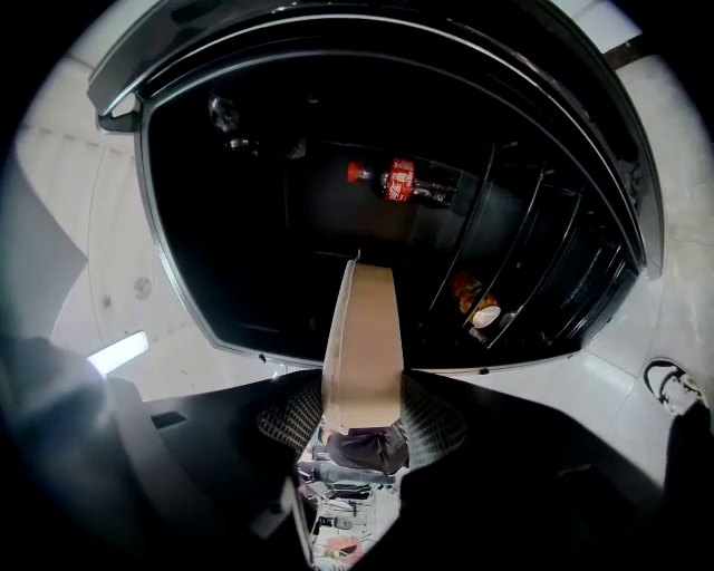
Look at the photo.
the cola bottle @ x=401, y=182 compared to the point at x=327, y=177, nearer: The cola bottle @ x=401, y=182
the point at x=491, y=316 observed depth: 12 inches
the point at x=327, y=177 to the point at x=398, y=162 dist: 10 inches
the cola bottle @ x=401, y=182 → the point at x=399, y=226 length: 10 inches
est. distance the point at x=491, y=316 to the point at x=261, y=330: 18 inches
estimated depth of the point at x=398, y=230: 18 inches
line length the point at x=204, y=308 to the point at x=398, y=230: 19 inches
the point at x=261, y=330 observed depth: 12 inches
